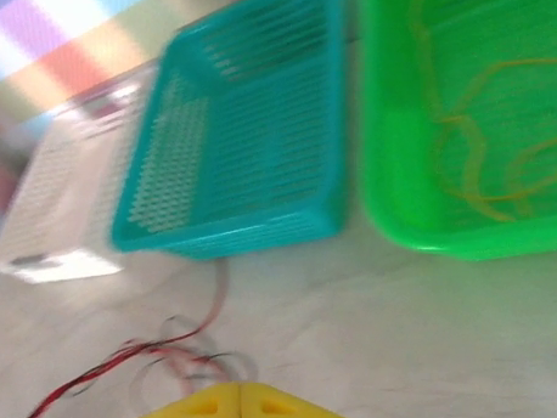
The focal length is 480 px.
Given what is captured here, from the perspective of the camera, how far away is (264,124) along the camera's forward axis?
0.626m

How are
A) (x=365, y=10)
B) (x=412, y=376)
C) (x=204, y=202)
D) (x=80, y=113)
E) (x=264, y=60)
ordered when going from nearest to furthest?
(x=412, y=376) → (x=365, y=10) → (x=204, y=202) → (x=264, y=60) → (x=80, y=113)

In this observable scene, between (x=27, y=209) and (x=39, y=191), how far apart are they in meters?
0.038

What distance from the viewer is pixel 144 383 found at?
0.505 meters

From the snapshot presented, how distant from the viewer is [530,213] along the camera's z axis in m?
0.405

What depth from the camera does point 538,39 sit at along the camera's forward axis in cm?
49.3

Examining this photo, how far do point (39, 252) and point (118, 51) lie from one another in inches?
13.13

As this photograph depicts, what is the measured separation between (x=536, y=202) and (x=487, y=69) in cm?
16.3

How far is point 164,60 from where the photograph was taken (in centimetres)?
64.1

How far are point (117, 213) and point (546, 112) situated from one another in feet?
1.391

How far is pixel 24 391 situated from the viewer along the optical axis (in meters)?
0.587

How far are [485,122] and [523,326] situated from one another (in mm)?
198

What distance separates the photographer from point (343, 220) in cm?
47.7

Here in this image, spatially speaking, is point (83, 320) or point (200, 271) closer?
point (200, 271)

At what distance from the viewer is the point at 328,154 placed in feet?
1.325

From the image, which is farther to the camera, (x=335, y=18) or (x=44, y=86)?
(x=44, y=86)

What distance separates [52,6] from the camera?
0.655 meters

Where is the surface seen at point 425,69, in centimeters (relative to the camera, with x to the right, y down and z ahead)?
(15.6, -14.9, 53.4)

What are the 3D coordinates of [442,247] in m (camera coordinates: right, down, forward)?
(0.108, 0.026, 0.328)

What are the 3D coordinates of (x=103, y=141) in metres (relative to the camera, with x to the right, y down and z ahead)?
(-0.304, -0.118, 0.812)

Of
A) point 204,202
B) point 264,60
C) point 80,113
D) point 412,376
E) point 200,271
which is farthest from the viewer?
point 80,113

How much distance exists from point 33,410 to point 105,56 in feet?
1.697

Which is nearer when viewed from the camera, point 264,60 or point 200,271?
point 200,271
